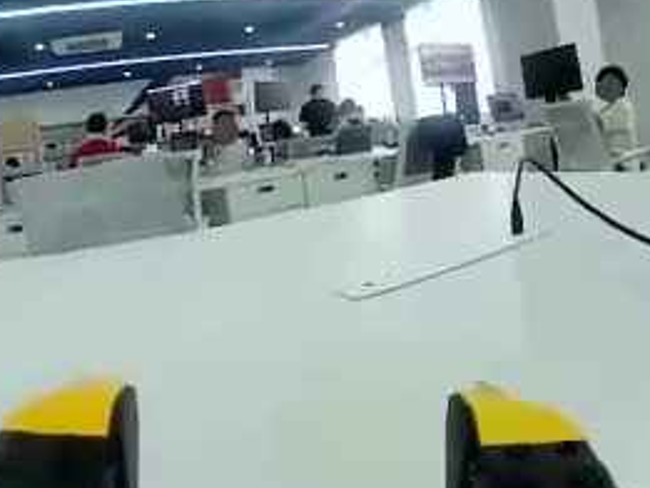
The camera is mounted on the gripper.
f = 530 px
pixel of the strip	(442, 265)
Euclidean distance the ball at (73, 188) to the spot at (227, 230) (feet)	not in view
the spot at (414, 125) to the spot at (21, 354) straight line (feet)	8
the spot at (75, 225) depth (from camera) (feet)	4
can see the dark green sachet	no
